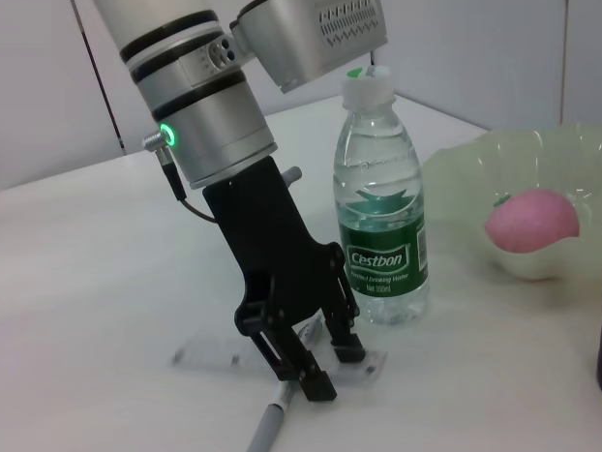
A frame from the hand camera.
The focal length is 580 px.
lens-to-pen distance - 35.1 centimetres
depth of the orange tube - not in the image
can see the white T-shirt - no
